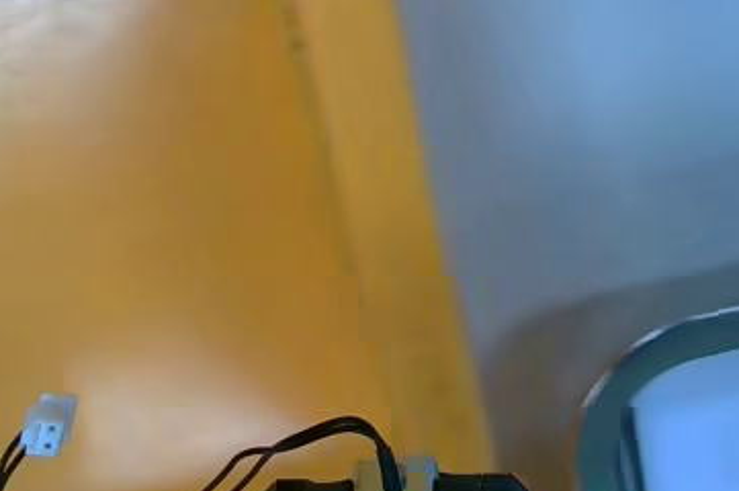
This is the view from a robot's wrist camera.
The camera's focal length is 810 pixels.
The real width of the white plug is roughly 13 mm.
